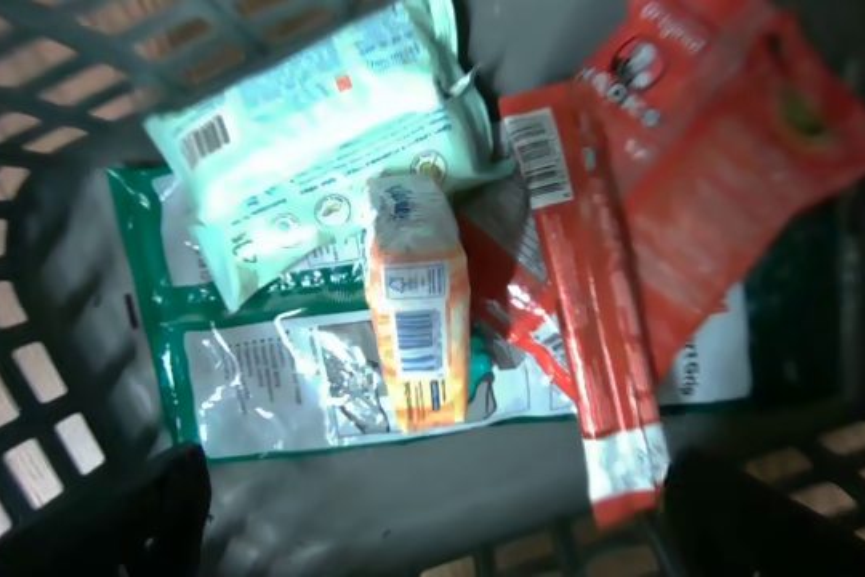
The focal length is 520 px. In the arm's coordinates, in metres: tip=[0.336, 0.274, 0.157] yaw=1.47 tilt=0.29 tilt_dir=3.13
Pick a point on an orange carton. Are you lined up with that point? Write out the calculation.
Orange carton: pixel (420, 305)
Going straight down, the gripper lands at: (435, 365)
Offset right in the picture ≈ -0.004 m
Offset up in the picture ≈ 0.021 m
Picture right, in the arm's axes = (cos(yaw), sin(yaw)) = (cos(1.47), sin(1.47)) = (0.101, 0.995)
Picture up, in the arm's axes = (-sin(yaw), cos(yaw)) = (-0.995, 0.101)
Move = offset right * picture right + offset up * picture up = -0.004 * (0.101, 0.995) + 0.021 * (-0.995, 0.101) = (-0.021, -0.002) m
New position = tip + move = (0.336, 0.274) + (-0.021, -0.002) = (0.315, 0.272) m
Distance to move = sqrt((-0.021)^2 + (-0.002)^2) = 0.021 m
Lined up (within 0.02 m)? 0.021 >= 0.02, so no
